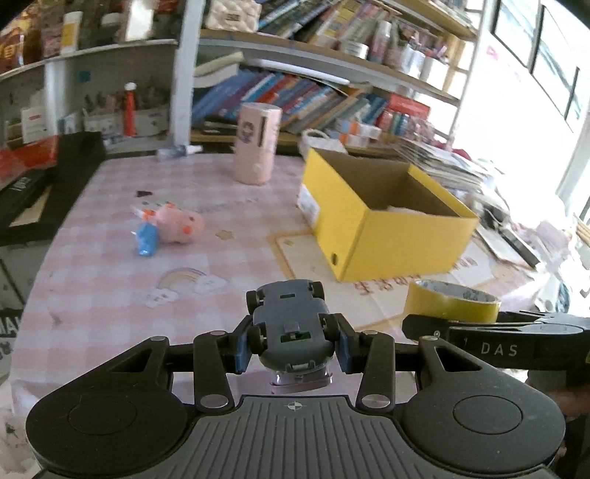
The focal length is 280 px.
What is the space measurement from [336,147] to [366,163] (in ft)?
0.869

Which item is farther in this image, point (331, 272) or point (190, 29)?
point (190, 29)

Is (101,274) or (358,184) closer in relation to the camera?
(101,274)

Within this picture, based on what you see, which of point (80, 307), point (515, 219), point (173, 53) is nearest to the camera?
point (80, 307)

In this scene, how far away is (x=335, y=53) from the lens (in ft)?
1.991

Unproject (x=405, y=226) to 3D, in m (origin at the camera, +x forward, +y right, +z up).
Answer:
(0.336, 0.141, 0.036)

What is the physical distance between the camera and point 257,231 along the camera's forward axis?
437 millimetres

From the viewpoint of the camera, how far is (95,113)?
59.6cm

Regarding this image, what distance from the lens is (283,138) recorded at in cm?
75.6

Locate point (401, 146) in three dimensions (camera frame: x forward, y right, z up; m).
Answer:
(0.842, 0.359, 0.370)

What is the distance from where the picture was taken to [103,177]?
49.0 centimetres

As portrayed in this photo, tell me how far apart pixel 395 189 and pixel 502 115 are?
4.941ft

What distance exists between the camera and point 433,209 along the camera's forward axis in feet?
1.577

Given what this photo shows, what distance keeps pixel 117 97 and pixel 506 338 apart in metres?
0.972

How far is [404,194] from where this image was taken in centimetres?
56.0

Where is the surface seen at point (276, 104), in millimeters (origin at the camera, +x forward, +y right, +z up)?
(721, -58, 439)

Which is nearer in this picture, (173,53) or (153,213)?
(153,213)

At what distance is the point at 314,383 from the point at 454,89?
115.5 centimetres

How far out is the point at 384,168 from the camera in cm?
51.9

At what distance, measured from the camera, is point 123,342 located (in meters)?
0.239

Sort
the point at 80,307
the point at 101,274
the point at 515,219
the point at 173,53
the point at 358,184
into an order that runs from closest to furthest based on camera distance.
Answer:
1. the point at 80,307
2. the point at 101,274
3. the point at 358,184
4. the point at 173,53
5. the point at 515,219

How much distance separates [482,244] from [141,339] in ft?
2.391

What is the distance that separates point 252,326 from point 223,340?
0.026 meters
